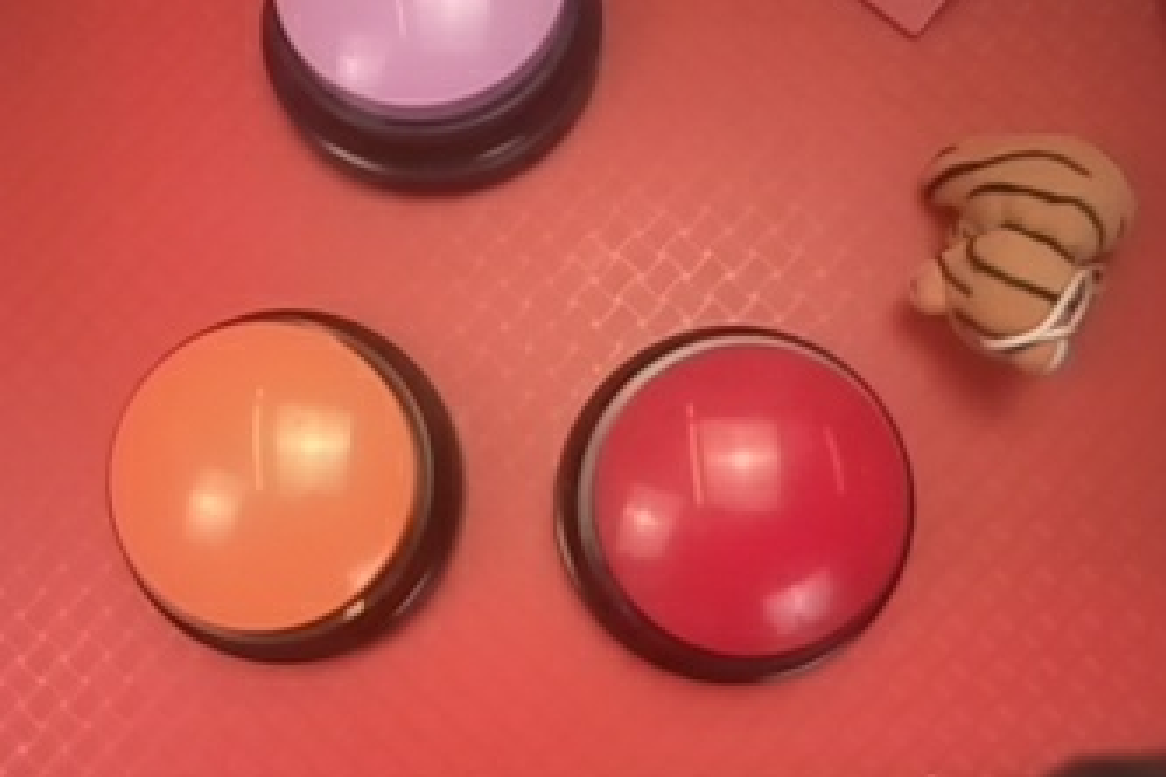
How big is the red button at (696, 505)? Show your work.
True size: about 8.3 cm
Opposite edges: (561, 505), (912, 505)
Apparent size = 912 - 561 = 351 px
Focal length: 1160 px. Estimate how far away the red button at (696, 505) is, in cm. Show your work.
Depth = focal length * true size / apparent size = 1160 * 8.3 / 351 = 27.4 cm
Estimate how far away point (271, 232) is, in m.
0.30
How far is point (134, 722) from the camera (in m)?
0.29
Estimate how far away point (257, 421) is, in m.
0.27
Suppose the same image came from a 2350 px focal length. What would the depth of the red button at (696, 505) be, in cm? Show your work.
Depth = focal length * true size / apparent size = 2350 * 8.3 / 351 = 55.6 cm
